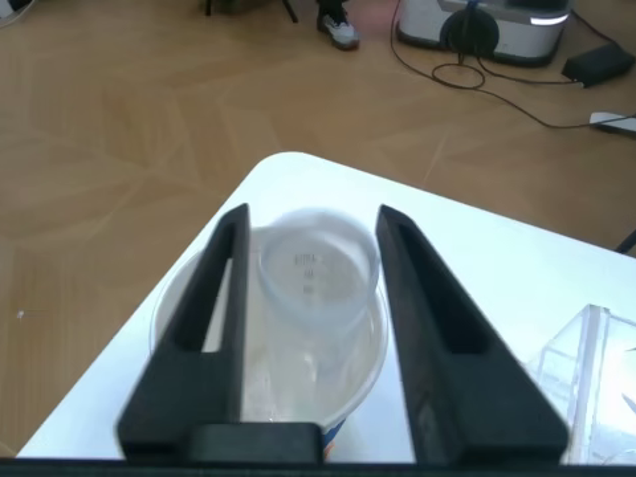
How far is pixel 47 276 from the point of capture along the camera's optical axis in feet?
3.57

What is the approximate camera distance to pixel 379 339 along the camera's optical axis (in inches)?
4.95

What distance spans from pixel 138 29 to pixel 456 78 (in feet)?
4.64

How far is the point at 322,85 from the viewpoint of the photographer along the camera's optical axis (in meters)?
1.58

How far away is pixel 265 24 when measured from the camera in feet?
6.15

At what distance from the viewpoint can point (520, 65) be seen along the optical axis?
5.361ft

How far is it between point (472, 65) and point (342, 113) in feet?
1.81

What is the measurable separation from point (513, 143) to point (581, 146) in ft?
0.64

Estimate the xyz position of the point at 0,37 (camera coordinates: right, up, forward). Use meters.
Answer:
(-1.526, 0.968, 1.893)

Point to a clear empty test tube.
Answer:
(314,270)

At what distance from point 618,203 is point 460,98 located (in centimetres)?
57.7

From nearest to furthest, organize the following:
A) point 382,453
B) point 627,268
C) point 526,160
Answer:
1. point 382,453
2. point 627,268
3. point 526,160

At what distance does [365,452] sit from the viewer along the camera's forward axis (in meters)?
0.20

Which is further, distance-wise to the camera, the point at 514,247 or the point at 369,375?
the point at 514,247

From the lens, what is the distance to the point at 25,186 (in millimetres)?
1293

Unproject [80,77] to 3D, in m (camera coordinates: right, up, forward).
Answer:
(-0.985, 0.668, 1.671)

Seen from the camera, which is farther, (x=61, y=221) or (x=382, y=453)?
(x=61, y=221)

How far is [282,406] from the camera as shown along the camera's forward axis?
4.87 inches
